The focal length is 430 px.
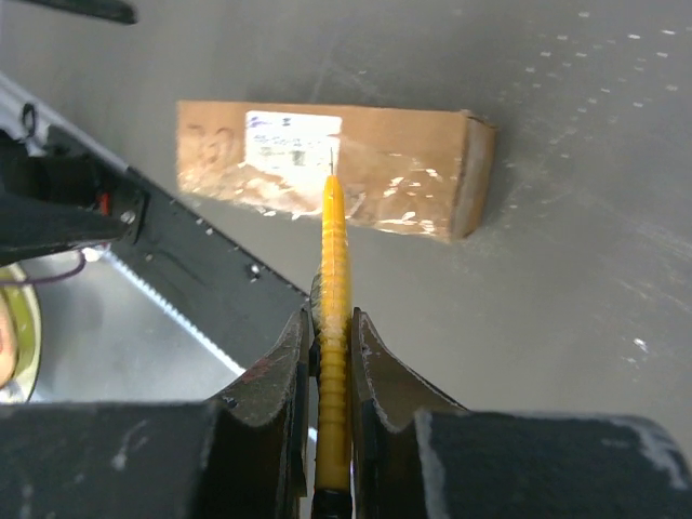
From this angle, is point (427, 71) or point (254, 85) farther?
point (254, 85)

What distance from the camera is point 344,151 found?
0.873 ft

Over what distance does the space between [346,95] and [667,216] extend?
235 millimetres

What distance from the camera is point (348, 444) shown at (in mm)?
99

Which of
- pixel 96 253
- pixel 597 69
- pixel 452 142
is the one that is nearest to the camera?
pixel 452 142

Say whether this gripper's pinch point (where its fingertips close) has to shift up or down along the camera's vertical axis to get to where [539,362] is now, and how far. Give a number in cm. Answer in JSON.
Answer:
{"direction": "down", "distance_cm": 5.1}

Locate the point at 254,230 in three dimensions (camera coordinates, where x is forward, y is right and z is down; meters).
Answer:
(0.409, -0.088, -0.031)

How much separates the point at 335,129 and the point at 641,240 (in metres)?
0.202

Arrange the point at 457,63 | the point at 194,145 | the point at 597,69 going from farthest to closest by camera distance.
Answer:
the point at 194,145
the point at 457,63
the point at 597,69

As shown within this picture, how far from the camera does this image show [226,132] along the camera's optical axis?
30.9 centimetres

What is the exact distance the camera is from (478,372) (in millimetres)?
326

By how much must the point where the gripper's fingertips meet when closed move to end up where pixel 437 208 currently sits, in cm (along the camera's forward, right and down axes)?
(9.2, 5.6, -5.1)

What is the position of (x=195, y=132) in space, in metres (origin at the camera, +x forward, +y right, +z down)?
(0.325, -0.116, -0.101)

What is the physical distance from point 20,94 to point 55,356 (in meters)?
0.382

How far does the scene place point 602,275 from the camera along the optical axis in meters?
0.272

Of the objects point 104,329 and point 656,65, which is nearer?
point 656,65

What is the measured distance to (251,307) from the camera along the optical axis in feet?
1.395

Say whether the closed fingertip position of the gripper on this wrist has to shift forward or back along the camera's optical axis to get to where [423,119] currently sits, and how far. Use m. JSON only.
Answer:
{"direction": "forward", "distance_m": 0.089}

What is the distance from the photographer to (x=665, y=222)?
0.251m

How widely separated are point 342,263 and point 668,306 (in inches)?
9.16

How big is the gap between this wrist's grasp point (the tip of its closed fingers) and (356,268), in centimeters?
21.4

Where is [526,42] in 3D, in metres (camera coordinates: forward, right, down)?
(0.269, 0.116, -0.142)

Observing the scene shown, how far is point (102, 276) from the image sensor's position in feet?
1.798

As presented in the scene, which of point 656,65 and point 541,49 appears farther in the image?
point 541,49

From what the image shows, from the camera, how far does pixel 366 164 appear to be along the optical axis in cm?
26.0

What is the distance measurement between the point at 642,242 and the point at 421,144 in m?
0.152

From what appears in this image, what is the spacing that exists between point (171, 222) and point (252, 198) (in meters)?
0.200
